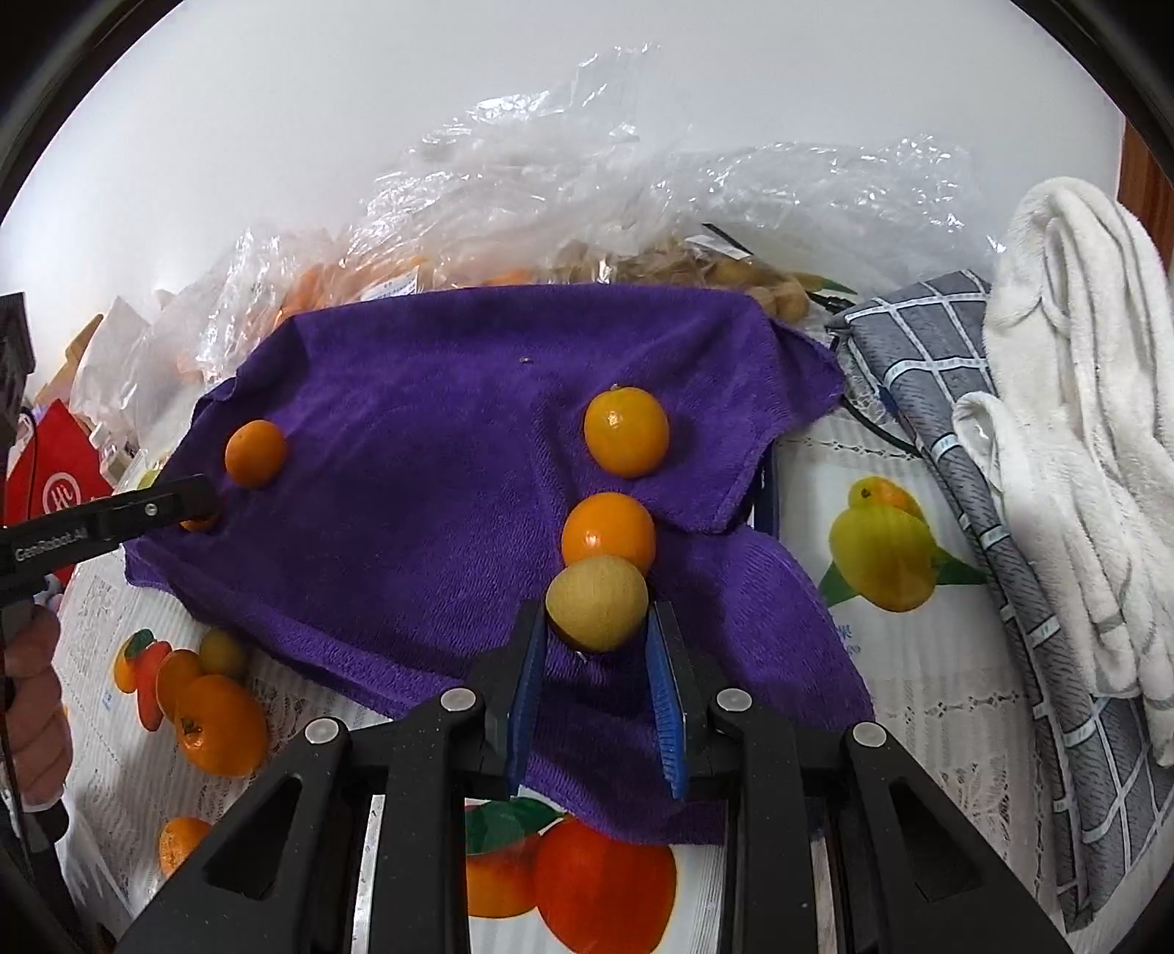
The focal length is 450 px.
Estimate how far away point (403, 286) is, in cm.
26.1
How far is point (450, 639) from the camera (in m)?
0.14
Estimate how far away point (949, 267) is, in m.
0.18
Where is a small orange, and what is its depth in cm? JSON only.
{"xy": [608, 531], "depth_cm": 13.5}
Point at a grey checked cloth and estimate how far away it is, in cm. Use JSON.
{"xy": [920, 337], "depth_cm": 17.0}
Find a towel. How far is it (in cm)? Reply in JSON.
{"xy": [439, 456], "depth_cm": 19.9}
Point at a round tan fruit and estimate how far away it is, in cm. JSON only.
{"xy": [596, 601], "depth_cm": 11.0}
